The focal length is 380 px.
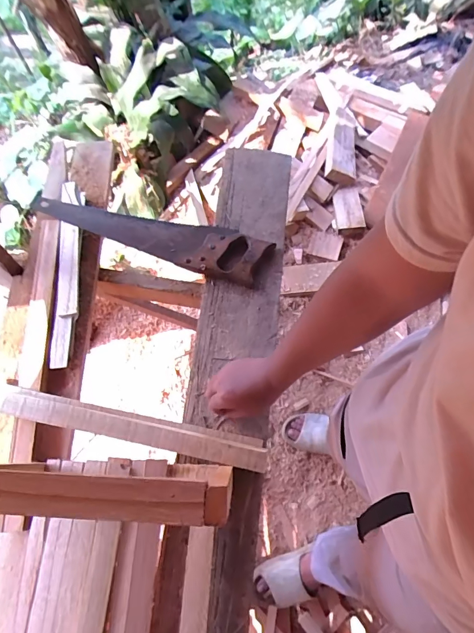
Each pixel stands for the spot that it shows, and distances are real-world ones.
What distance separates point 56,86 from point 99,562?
66.93 inches

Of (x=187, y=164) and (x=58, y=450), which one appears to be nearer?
(x=58, y=450)

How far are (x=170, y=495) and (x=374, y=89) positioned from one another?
7.046ft

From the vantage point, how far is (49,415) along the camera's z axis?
648 millimetres

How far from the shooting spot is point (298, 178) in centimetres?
149.3

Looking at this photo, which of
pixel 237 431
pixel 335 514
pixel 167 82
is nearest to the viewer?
pixel 237 431

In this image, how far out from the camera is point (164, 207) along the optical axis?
1.457m

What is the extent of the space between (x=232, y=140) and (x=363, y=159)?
543 mm

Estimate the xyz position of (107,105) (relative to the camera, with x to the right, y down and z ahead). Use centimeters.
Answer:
(-47.6, -77.3, 141.2)

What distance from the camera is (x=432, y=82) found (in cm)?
187.3

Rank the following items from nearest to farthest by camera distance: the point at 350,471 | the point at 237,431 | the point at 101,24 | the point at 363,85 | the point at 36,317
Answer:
the point at 350,471
the point at 237,431
the point at 36,317
the point at 101,24
the point at 363,85

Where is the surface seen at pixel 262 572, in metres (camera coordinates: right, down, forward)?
(0.074, 0.730, 1.099)

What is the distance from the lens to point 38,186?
7.012 ft

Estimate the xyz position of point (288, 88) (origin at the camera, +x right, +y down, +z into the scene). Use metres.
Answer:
(0.238, -1.054, 1.777)

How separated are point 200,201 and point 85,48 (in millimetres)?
686

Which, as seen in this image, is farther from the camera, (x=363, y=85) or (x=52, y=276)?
(x=363, y=85)

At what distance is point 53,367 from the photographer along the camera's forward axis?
0.716 meters

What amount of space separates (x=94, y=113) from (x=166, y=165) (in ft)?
1.264

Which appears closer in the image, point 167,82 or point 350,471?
point 350,471

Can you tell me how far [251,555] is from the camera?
0.616 meters

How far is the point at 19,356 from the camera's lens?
0.736 m

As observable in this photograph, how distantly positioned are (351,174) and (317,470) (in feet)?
3.703

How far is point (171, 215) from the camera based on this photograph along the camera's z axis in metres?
1.498
